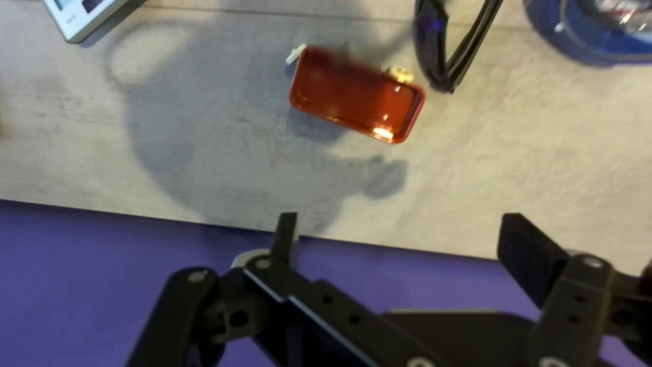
Which lies at the greater depth: the point at (x=159, y=315) or the point at (x=168, y=23)?
Answer: The point at (x=168, y=23).
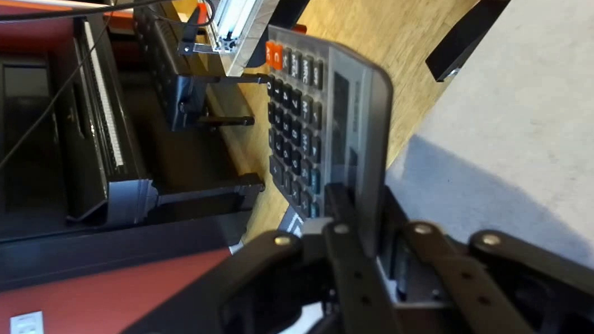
Which lies at the greater depth: the point at (x=120, y=207) or the point at (x=88, y=308)?
Answer: The point at (x=88, y=308).
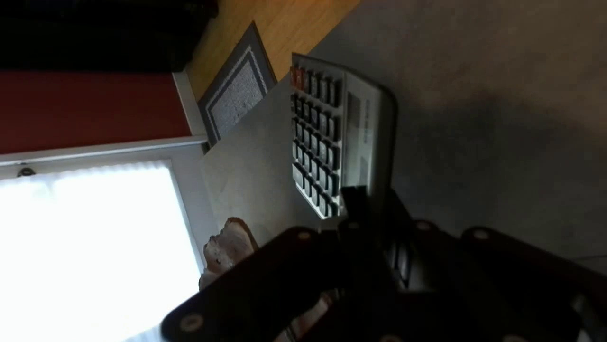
Which lies at the greater depth: the point at (x=138, y=111) or the point at (x=490, y=77)?
Answer: The point at (x=138, y=111).
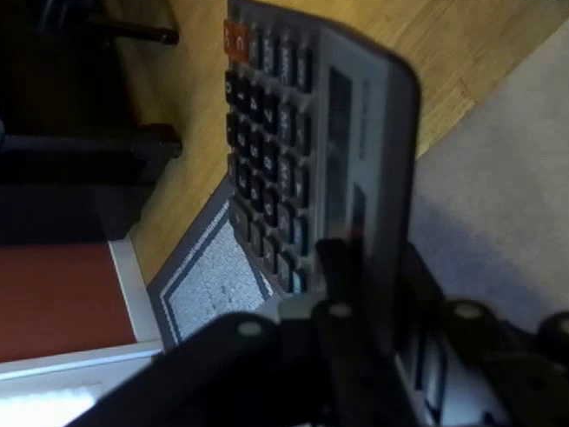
Which lies at the greater depth: the point at (x=517, y=100) or the point at (x=114, y=285)?
Answer: The point at (x=114, y=285).
